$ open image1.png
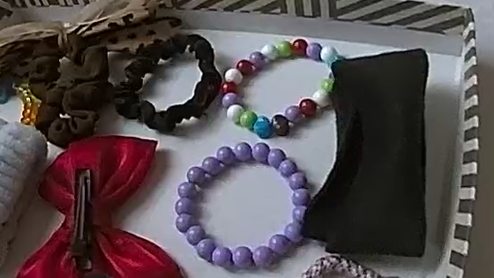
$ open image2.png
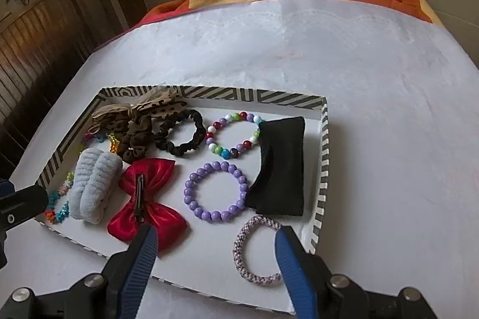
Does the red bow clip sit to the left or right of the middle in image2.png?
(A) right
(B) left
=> B
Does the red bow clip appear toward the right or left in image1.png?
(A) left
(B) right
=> A
